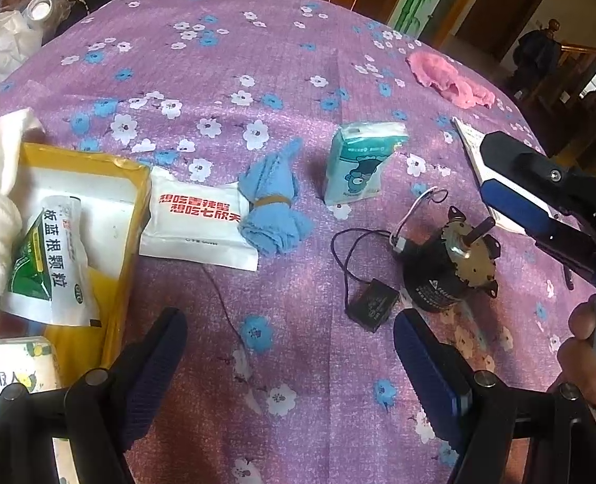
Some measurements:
the rolled blue cloth at 275,205 camera range (cm) = 21
the purple floral tablecloth at 274,71 range from camera (cm) = 35
further back: point 409,7 or point 490,248 = point 409,7
measured depth of point 489,449 (cm) = 5
line length the purple floral tablecloth at 274,71 to the rolled blue cloth at 275,205 (cm) = 22
point 558,316 depth (cm) = 29
